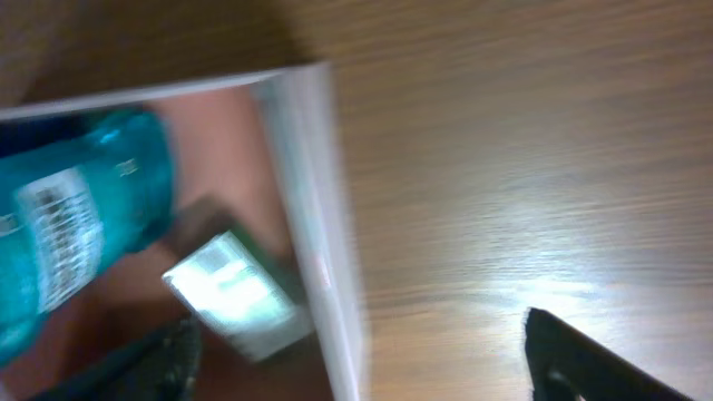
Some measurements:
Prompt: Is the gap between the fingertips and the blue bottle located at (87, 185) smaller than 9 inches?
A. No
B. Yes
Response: B

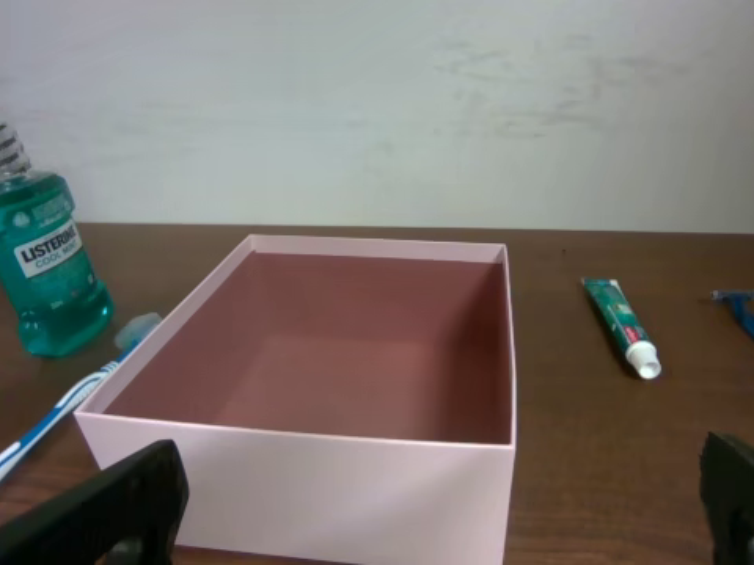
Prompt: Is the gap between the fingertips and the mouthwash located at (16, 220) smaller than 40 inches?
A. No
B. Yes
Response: B

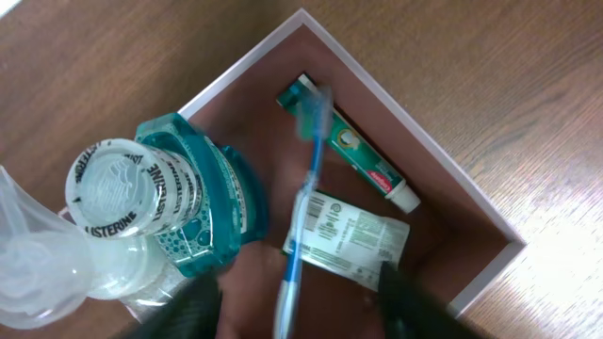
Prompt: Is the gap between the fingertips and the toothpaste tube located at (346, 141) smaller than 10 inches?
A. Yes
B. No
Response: A

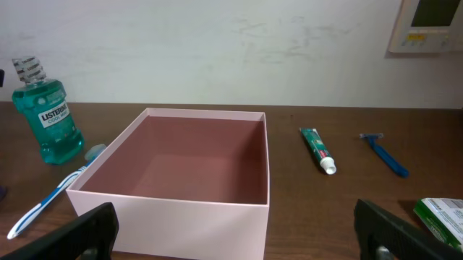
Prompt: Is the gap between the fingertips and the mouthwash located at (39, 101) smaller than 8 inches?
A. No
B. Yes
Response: A

